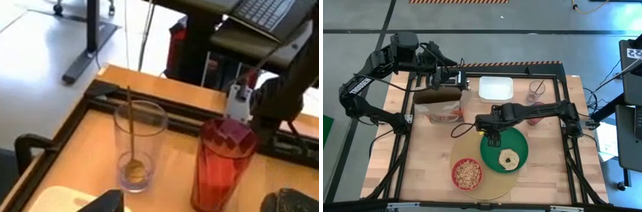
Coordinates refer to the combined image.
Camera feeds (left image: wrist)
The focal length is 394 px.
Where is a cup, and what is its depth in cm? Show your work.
Pixel: (222, 166)
Edge pixels: (197, 156), (241, 177)
Apparent size = sqrt((241 - 197)**2 + (177 - 156)**2) = 49 px
True size ~ 7.4 cm
Depth = focal length * true size / apparent size = 394 * 7.4 / 49 = 59.5 cm
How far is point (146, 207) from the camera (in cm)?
66.6
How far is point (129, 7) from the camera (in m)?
2.956
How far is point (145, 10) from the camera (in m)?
2.971
